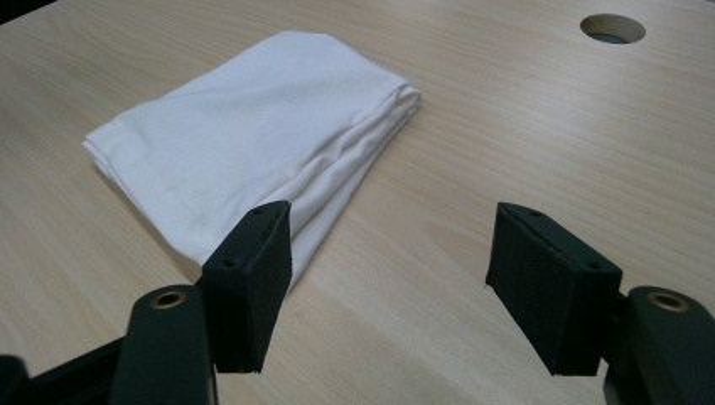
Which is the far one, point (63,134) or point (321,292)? Comparing point (63,134) with point (321,292), the object at greater depth is point (63,134).
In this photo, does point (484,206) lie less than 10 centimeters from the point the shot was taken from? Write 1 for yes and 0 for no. 0
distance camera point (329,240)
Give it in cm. In camera coordinates, point (329,240) has a depth of 20.8 centimeters.
